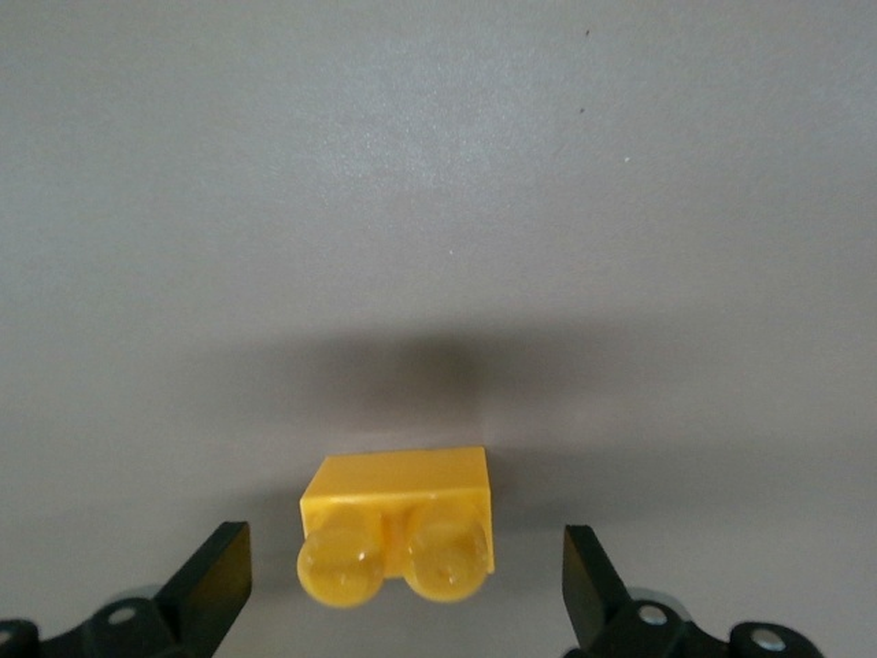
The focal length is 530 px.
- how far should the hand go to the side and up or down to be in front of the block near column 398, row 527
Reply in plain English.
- I'd say 0.004m left and 0.000m up.
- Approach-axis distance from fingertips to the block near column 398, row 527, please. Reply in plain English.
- 0.005m more.
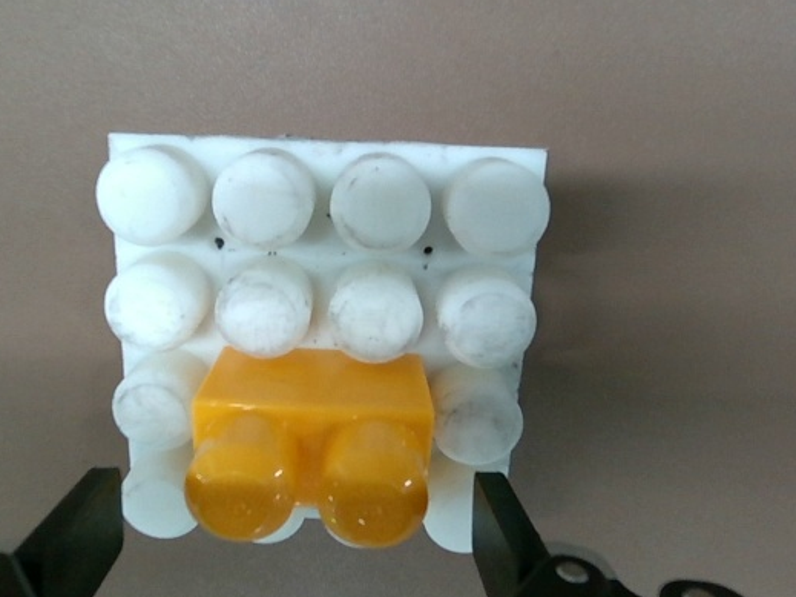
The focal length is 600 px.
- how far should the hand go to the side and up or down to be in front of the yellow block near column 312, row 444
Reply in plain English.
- I'd say 0.004m right and 0.015m up.
